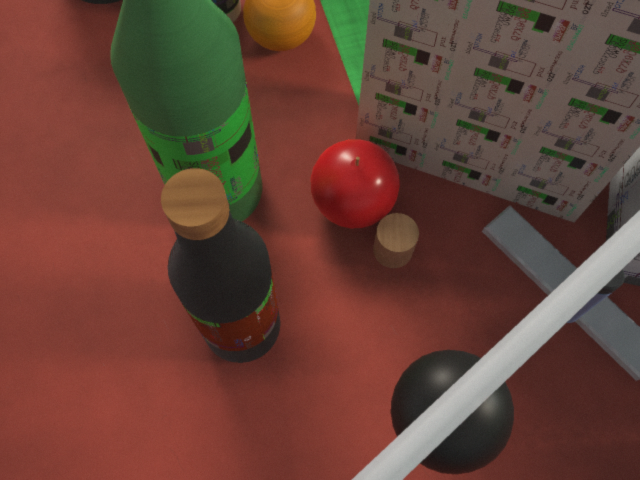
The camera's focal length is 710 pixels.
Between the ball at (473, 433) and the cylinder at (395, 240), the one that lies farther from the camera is the cylinder.
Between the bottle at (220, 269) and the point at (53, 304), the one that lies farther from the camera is the point at (53, 304).
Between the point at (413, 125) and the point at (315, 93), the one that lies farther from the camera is the point at (315, 93).
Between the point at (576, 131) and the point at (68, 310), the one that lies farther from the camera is the point at (68, 310).
